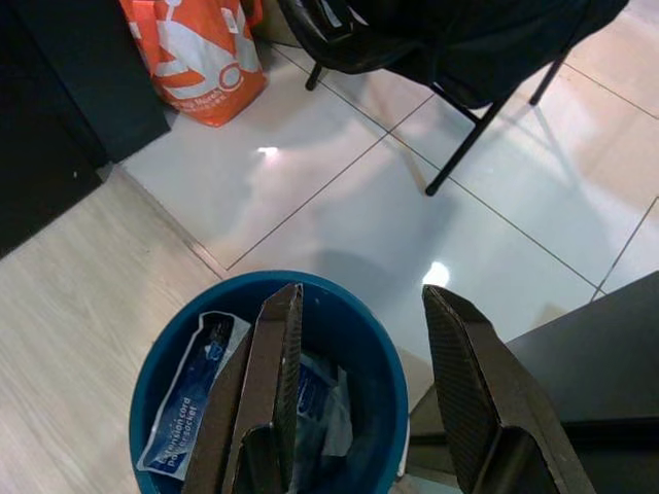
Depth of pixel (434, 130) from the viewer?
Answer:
1006 millimetres from the camera.
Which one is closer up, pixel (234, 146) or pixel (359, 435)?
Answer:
That's pixel (359, 435).
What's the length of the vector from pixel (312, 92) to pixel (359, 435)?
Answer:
Approximately 786 millimetres.
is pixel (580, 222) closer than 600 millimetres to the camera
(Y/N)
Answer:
N
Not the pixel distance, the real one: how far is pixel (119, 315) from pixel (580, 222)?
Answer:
The distance is about 952 millimetres.
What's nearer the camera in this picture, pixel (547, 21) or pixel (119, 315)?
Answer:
Pixel (547, 21), it seems.
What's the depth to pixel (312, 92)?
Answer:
1037 millimetres from the camera.
